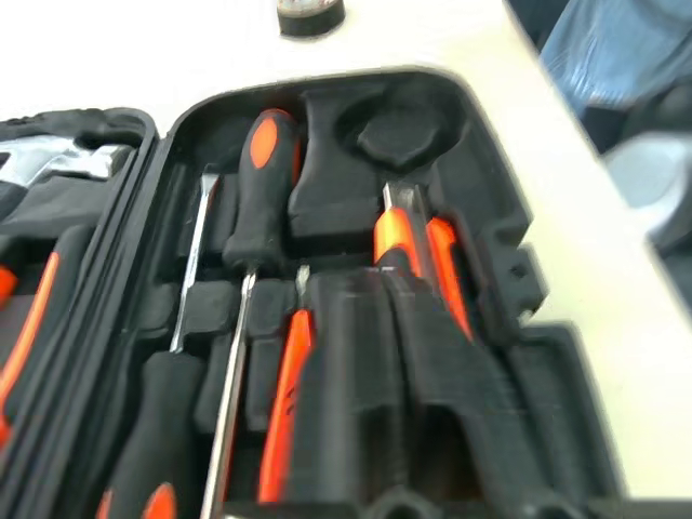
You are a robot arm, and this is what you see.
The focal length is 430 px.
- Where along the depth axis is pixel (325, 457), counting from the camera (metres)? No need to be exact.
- 0.06 m
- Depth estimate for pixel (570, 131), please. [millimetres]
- 210 mm
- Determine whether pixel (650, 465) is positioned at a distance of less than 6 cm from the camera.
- no
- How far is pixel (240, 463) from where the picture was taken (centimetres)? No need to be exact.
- 13 cm
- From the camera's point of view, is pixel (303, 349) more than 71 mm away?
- yes
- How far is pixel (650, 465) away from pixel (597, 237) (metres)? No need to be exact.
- 0.09 m
